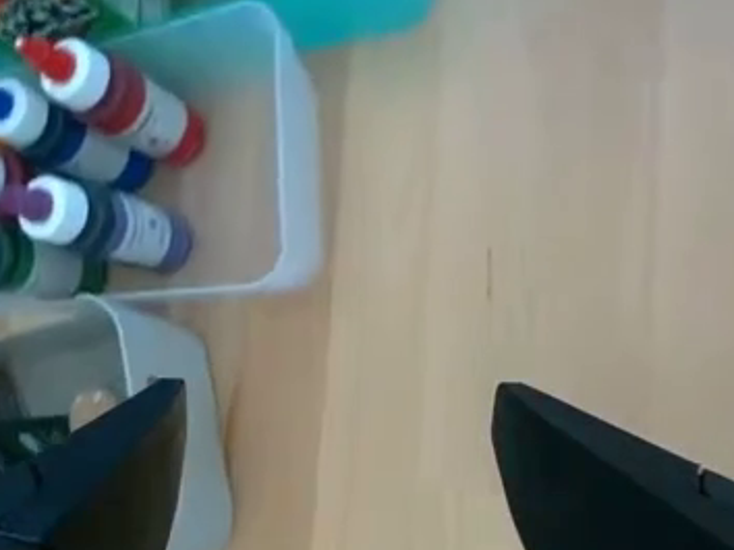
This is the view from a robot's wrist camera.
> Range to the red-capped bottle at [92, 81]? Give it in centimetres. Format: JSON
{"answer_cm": 28.8}
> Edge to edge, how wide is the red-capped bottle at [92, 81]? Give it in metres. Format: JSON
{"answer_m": 0.031}
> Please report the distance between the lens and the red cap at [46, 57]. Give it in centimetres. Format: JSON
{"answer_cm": 27.5}
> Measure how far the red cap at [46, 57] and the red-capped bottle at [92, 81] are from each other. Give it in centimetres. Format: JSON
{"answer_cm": 2.1}
